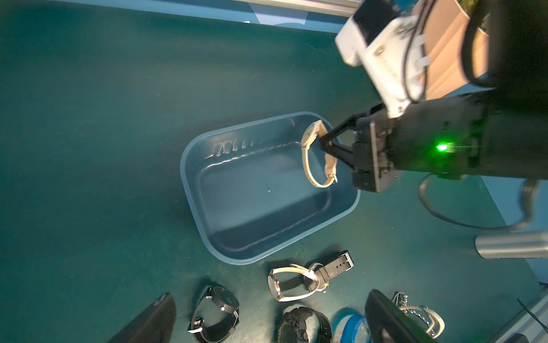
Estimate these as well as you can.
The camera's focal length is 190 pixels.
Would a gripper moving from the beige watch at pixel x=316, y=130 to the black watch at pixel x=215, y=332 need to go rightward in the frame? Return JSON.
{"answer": "no"}
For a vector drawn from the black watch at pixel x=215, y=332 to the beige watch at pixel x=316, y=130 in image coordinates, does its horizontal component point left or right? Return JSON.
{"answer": "right"}
